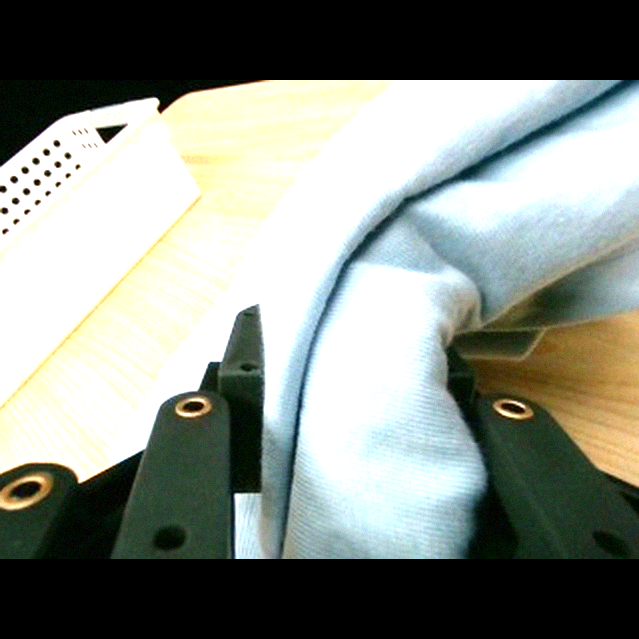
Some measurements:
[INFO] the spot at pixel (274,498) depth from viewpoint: 75 mm
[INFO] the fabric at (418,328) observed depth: 69 mm
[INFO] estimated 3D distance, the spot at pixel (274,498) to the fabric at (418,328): 38 mm
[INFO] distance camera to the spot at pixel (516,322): 120 mm
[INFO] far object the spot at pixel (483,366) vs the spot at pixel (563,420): the spot at pixel (483,366)
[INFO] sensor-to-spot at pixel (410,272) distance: 74 mm
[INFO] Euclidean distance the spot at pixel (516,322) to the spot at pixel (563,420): 58 mm
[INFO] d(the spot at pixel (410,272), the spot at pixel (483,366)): 119 mm
